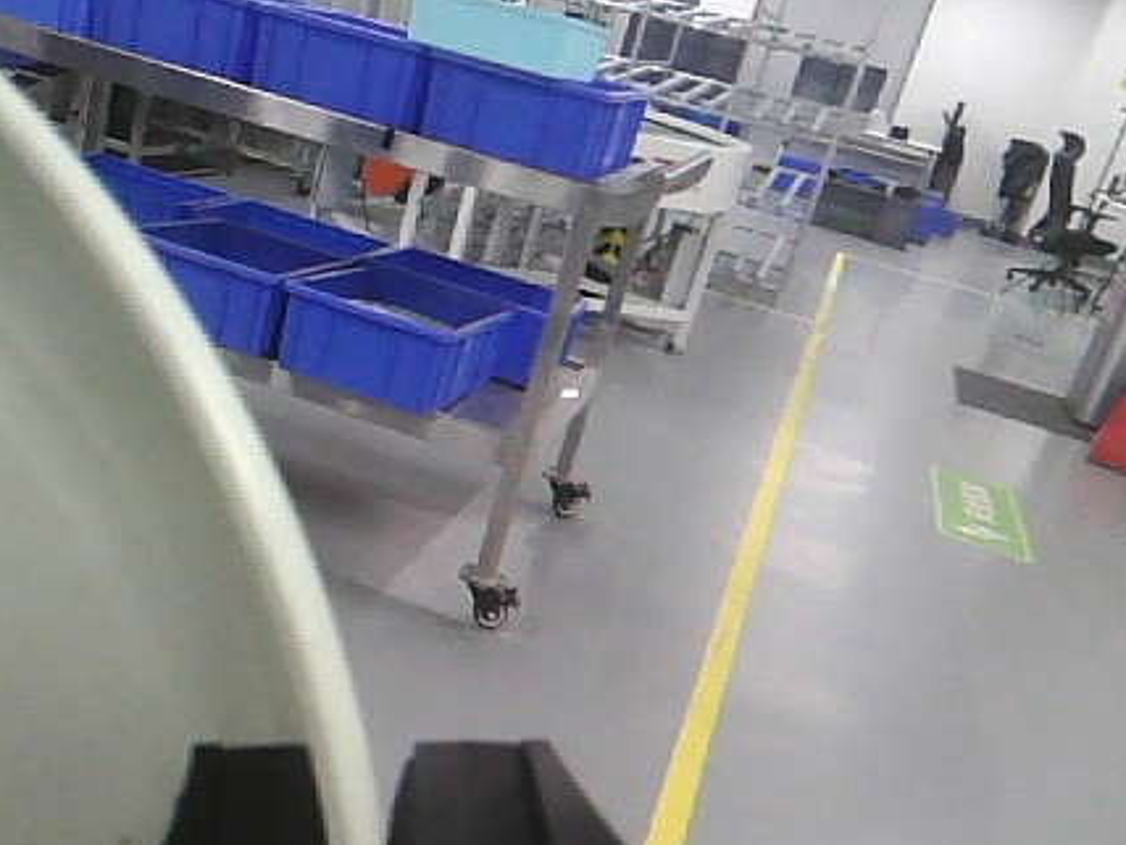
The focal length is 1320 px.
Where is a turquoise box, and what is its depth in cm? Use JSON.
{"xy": [506, 25], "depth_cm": 210.6}
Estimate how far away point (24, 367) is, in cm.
13.1
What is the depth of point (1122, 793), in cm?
240.5
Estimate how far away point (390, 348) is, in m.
2.272
